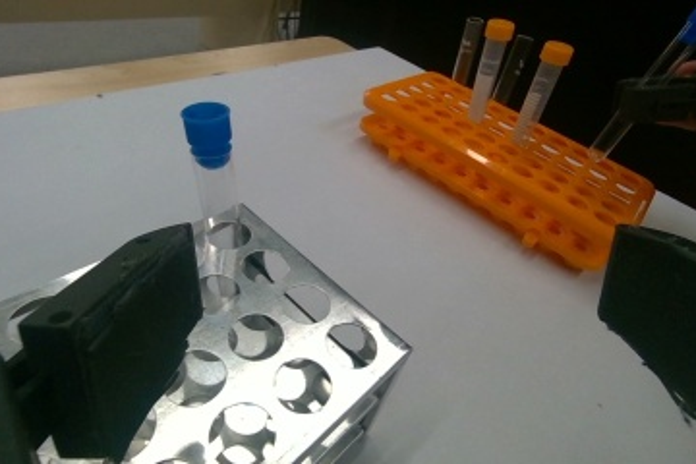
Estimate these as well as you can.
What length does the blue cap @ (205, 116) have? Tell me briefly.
My estimate is 22 mm.
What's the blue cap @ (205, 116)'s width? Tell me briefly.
About 15 mm, judging by the image.
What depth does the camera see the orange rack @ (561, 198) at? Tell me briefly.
That's 308 mm.
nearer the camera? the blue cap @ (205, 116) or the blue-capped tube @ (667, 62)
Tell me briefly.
The blue cap is in front.
